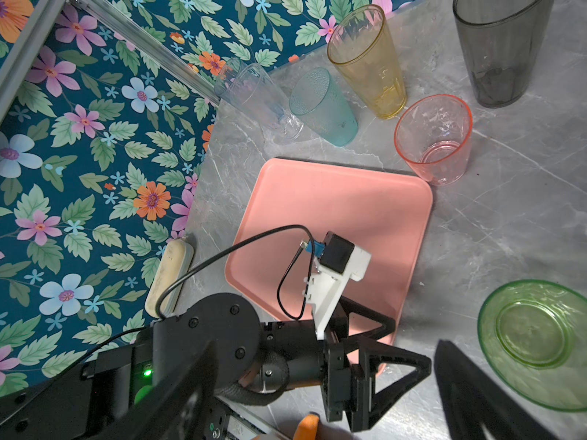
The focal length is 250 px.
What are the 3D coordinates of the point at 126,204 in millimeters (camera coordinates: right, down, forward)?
(-446, -42, 719)

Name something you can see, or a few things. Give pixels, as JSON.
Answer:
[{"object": "clear glass", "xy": [260, 98]}]

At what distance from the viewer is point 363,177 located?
0.406m

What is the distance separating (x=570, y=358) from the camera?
207 millimetres

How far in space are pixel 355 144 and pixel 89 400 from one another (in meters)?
0.436

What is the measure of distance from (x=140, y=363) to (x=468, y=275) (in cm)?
34.3

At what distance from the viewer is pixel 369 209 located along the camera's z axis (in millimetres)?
384

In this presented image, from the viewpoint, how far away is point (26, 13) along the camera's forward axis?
54.7 cm

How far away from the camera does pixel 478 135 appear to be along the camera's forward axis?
0.309m

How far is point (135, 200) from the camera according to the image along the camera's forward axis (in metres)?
0.732

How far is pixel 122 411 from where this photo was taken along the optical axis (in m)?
0.202

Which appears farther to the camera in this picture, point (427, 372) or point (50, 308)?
point (50, 308)

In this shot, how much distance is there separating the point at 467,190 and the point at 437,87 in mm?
172

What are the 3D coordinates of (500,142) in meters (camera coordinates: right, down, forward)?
(0.267, -0.093, 0.290)

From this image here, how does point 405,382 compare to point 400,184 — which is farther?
point 400,184

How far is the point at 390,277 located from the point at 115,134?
0.753m

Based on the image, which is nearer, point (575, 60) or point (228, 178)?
point (575, 60)

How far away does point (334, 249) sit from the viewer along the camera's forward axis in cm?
22.3
